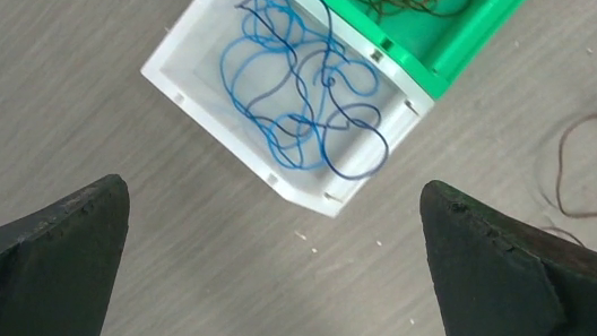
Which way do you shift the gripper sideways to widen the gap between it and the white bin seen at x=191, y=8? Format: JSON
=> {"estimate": "right"}
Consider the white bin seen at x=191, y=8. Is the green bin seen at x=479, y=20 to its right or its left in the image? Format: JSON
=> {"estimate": "right"}
